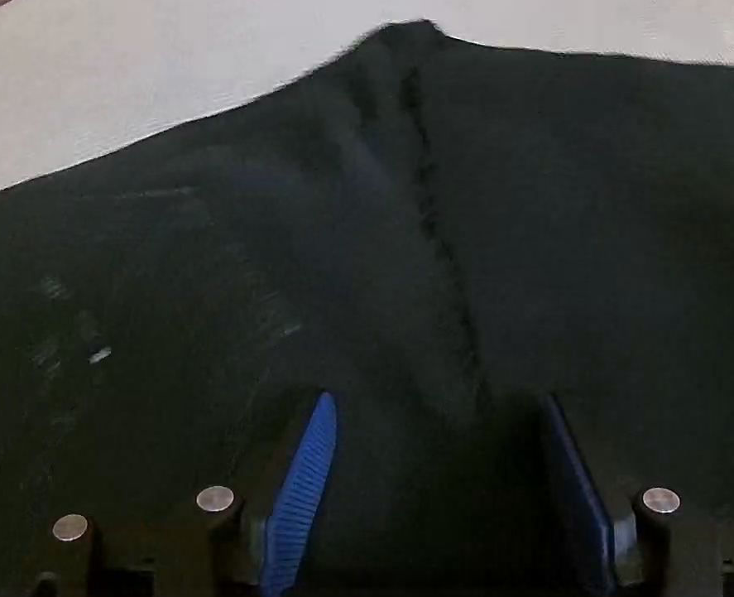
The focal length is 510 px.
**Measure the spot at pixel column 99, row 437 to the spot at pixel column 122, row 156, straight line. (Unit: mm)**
115 millimetres

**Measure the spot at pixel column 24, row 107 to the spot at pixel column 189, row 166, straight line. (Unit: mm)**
172 millimetres

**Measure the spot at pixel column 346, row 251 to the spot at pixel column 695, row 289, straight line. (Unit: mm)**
113 millimetres

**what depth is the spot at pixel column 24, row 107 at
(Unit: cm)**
24.4 centimetres

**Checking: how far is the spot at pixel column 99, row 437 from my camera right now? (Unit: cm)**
13.3 centimetres

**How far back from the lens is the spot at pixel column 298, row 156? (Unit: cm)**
17.8 centimetres

